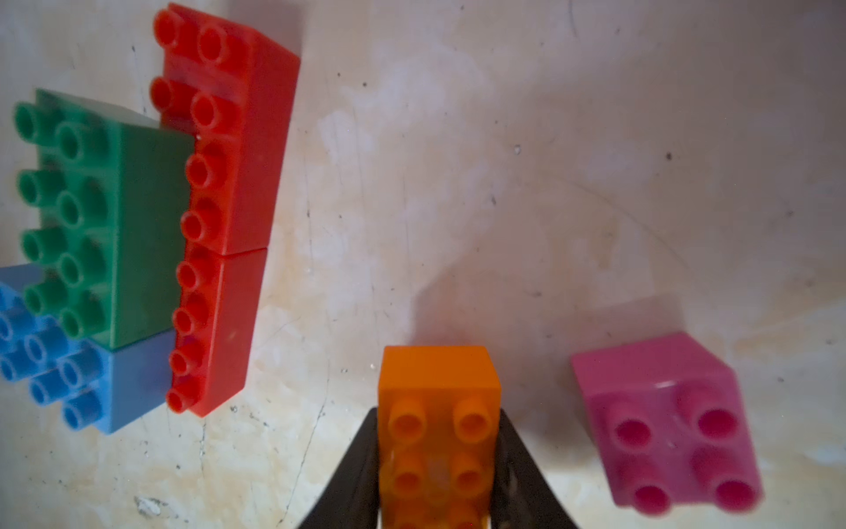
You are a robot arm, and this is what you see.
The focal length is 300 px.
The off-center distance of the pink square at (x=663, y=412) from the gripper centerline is 6 centimetres right.
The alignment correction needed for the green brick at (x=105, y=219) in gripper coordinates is 9 centimetres left and 6 centimetres up.
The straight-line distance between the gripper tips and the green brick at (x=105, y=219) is 11 centimetres.
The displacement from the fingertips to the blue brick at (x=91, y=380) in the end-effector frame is 11 centimetres left, 1 centimetre up and 1 centimetre forward.
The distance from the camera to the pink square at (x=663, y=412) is 7 centimetres.
